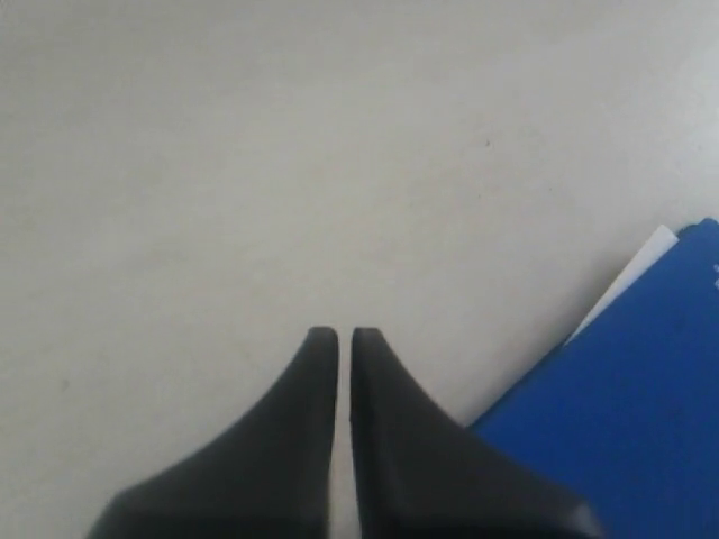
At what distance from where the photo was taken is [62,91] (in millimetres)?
221

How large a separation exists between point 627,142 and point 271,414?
248 millimetres

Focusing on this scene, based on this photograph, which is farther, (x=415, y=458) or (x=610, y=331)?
(x=610, y=331)

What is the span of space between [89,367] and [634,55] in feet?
0.954

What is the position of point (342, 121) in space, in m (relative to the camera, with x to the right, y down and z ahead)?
(-0.007, -0.054, 0.242)

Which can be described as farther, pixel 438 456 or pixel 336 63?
pixel 336 63

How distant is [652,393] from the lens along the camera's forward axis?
0.216 meters

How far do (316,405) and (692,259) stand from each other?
0.223 m

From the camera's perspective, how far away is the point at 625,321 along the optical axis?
0.228 m

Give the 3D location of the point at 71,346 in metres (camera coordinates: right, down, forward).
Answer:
(-0.096, 0.034, 0.187)

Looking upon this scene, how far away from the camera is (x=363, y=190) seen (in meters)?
0.231

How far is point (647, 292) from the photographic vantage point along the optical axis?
23.5 centimetres

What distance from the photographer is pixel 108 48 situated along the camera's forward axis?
0.233m

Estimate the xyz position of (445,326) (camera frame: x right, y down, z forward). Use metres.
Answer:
(0.035, 0.032, 0.217)

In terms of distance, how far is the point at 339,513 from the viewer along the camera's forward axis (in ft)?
0.606

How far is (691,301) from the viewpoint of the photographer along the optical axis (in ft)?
0.771

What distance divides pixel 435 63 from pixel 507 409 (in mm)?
159

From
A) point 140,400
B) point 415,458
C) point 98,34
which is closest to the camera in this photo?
point 415,458

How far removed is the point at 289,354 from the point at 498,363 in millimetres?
81

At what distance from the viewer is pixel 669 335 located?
0.227 meters

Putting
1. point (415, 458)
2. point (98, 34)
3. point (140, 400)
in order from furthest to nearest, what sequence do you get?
point (98, 34) > point (140, 400) > point (415, 458)

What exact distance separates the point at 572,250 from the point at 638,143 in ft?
0.240

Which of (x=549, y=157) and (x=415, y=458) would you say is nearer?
(x=415, y=458)
